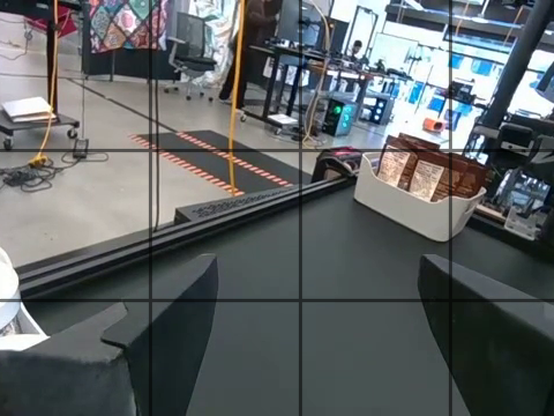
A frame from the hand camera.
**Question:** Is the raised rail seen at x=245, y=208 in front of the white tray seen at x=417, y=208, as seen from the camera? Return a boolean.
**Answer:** True

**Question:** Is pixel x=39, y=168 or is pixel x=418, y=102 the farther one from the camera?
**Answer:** Pixel x=418, y=102.

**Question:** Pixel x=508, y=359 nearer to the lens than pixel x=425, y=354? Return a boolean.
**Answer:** True

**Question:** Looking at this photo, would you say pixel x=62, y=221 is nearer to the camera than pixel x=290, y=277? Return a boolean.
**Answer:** False

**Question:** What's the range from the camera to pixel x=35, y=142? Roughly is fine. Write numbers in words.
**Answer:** Two hundred seventy-eight centimetres.

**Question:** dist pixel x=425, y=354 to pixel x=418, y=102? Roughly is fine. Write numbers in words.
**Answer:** Four hundred eighty-three centimetres.

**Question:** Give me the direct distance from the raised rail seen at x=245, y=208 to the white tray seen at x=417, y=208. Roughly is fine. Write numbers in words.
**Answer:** Twenty-eight centimetres.

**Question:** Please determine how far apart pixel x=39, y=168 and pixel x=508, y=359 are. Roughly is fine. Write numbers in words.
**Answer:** Two hundred eighty-five centimetres.

